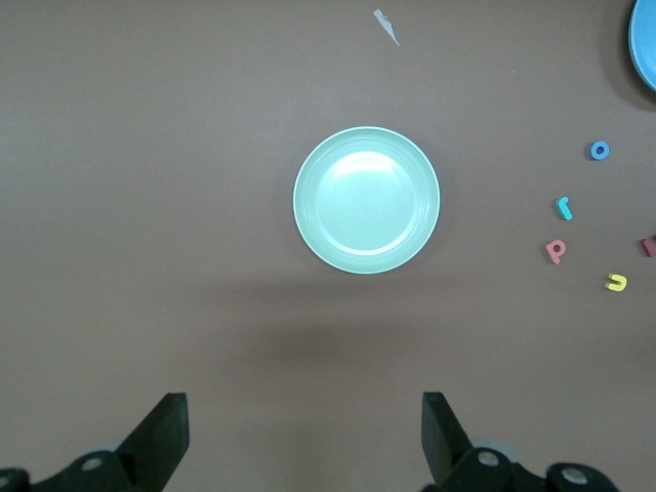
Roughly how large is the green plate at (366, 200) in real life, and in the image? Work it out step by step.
True size ≈ 19.9 cm
Opposite edges: (366, 126), (366, 274)
Size in pixels = 274 - 126 = 148 px
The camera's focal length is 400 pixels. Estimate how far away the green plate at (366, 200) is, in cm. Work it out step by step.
Distance from the camera = focal length · true size / size in pixels = 400 · 19.9 / 148 = 53.8 cm
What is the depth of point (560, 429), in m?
0.61
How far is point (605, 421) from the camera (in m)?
0.61
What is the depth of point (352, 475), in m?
0.62
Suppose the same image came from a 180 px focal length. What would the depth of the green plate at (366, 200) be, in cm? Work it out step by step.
Distance from the camera = focal length · true size / size in pixels = 180 · 19.9 / 148 = 24.2 cm
